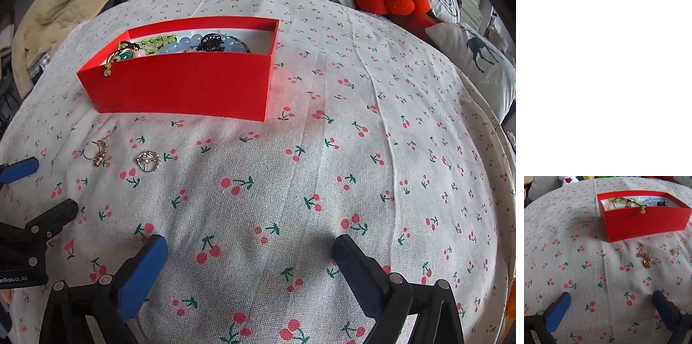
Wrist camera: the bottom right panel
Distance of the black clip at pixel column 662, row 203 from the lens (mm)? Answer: 142 mm, roughly.
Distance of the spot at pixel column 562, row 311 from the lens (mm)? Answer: 78 mm, roughly.
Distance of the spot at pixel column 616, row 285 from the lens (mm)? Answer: 108 mm, roughly.
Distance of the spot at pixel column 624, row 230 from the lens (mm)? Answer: 139 mm, roughly.
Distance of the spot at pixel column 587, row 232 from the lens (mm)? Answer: 165 mm, roughly.
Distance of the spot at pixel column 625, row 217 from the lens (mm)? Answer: 120 mm, roughly.
